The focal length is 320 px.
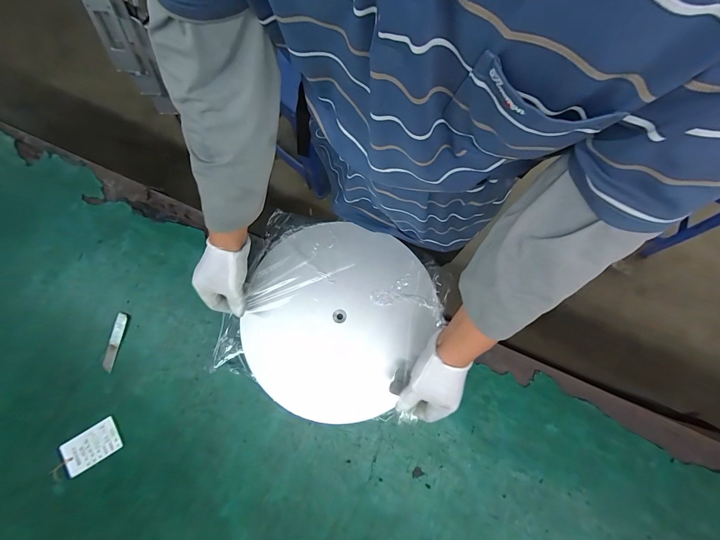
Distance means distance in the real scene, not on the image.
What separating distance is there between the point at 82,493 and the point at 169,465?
0.123 meters

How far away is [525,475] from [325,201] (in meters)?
1.149

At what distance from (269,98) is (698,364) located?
5.935ft

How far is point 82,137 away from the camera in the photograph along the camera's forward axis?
1.361 metres

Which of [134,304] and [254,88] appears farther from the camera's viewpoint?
[134,304]

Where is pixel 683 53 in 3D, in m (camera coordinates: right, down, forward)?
(0.160, -0.107, 0.156)

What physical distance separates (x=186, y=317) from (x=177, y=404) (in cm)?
14.0

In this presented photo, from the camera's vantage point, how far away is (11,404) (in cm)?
50.3

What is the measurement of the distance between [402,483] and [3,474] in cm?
59.1

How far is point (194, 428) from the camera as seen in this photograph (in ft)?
1.641

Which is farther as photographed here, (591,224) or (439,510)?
(439,510)

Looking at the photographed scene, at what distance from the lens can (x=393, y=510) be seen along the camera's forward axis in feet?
1.571

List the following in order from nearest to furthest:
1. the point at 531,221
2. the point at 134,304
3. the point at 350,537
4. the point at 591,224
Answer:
1. the point at 591,224
2. the point at 531,221
3. the point at 350,537
4. the point at 134,304

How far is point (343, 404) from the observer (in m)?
0.502

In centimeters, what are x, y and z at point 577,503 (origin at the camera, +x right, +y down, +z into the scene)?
(32.4, 34.8, 47.1)

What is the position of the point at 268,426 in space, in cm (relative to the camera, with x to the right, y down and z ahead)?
(-14.7, 25.1, 50.7)

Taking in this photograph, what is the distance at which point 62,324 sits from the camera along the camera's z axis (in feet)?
1.767

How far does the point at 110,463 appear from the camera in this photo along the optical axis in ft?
1.596

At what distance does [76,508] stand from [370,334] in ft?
1.631

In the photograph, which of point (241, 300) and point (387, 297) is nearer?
point (241, 300)

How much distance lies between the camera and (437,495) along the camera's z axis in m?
0.482

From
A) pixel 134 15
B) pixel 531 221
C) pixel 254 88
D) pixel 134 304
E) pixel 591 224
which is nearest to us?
pixel 591 224

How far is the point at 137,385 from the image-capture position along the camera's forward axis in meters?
0.519
